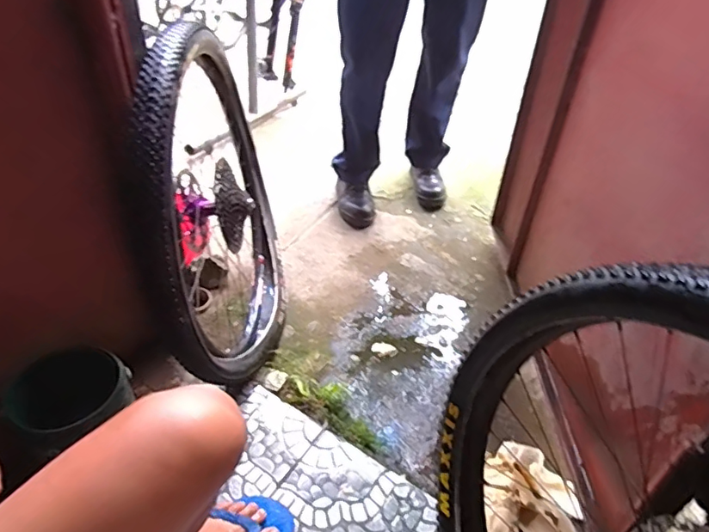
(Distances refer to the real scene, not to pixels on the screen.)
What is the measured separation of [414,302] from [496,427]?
1.351 feet

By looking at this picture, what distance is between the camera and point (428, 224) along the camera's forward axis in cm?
160.5

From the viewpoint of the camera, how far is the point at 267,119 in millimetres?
2044

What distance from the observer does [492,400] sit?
74.4 cm

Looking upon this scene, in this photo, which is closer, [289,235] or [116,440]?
[116,440]

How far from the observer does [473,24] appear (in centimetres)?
139.0

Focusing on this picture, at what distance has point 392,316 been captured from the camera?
1.29 meters

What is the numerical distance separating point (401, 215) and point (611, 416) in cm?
91.6

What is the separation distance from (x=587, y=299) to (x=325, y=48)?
1.95m

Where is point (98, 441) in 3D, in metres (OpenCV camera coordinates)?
(-0.223, 0.153, 0.456)

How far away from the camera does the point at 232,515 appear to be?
835 millimetres

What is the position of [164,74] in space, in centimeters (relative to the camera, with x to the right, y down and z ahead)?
(-28.1, -28.5, 78.1)

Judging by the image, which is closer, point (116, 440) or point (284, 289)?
point (116, 440)

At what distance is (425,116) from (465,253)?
435 millimetres

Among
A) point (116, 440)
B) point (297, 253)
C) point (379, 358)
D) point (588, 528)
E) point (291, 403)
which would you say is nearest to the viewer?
point (116, 440)

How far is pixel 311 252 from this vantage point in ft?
4.84

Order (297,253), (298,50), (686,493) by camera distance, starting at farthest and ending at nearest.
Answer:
(298,50), (297,253), (686,493)

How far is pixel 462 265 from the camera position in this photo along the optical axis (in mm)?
1472

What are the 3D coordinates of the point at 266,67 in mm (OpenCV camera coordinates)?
(-356, -803, 2128)

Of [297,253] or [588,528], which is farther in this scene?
[297,253]

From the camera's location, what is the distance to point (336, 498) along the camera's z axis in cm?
90.7

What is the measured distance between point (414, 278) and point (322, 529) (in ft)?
2.35

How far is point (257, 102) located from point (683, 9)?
1541 millimetres
